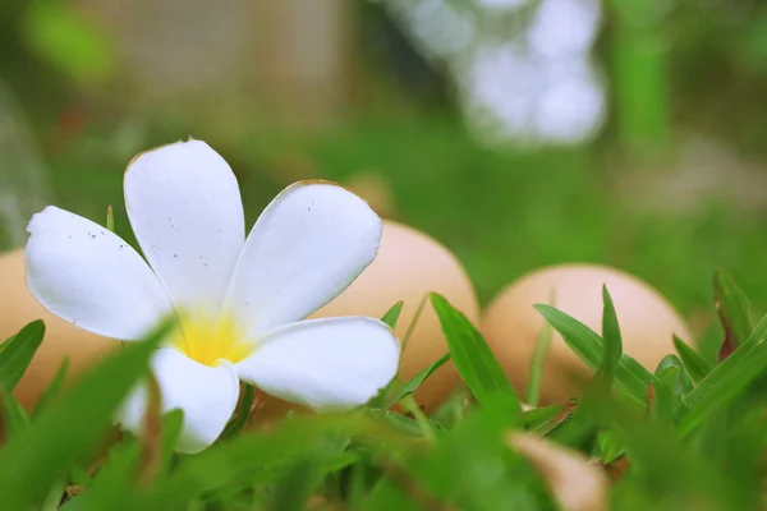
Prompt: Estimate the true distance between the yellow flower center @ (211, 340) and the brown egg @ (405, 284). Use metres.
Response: 0.070 metres.

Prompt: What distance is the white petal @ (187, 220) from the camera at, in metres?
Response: 0.212 metres.

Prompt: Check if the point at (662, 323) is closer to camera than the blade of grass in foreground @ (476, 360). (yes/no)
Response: No.

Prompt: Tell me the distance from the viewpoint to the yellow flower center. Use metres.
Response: 0.211 metres.

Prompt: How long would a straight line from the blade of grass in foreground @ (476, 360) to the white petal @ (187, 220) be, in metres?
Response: 0.058 metres.

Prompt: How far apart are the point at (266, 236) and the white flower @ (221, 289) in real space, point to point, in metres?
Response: 0.012 metres.

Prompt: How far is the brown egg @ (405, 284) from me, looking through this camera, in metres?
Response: 0.273 metres.

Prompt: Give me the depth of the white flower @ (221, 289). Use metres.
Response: 0.215 metres.

